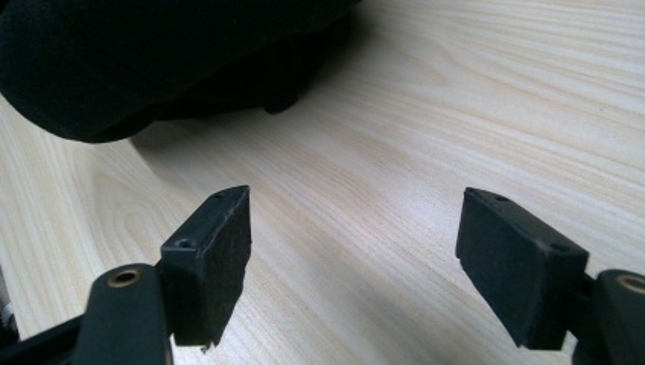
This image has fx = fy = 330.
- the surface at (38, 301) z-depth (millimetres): 172
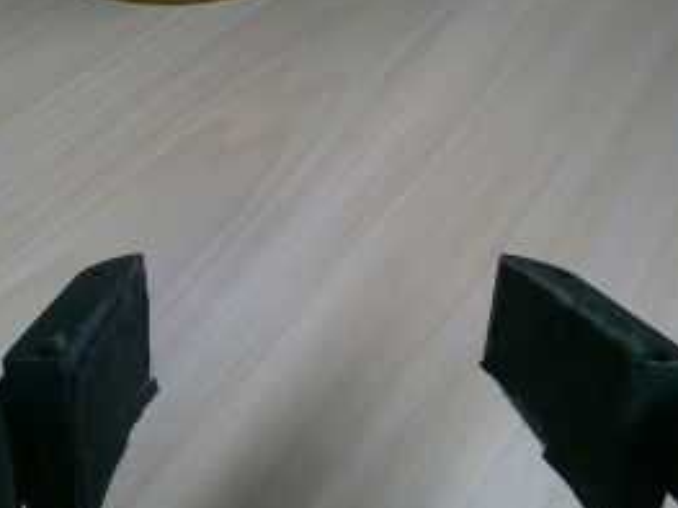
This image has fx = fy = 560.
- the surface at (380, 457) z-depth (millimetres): 154
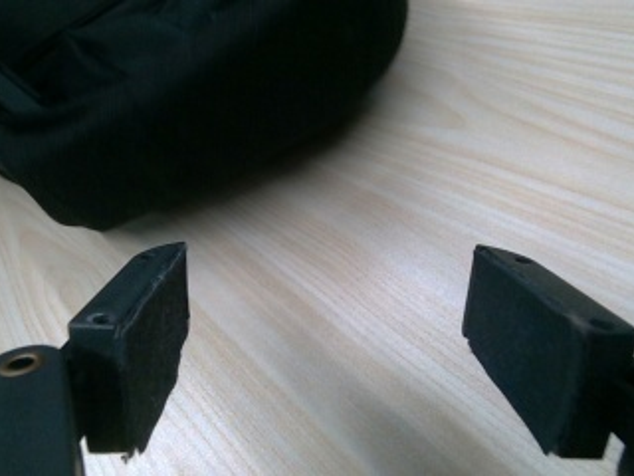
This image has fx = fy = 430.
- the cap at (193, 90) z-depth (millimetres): 145
